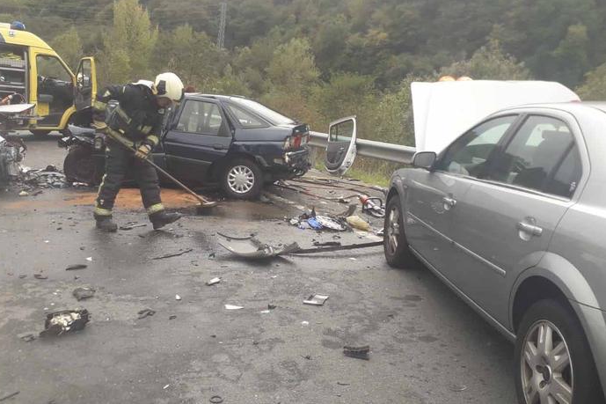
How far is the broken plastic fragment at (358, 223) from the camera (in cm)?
691.8
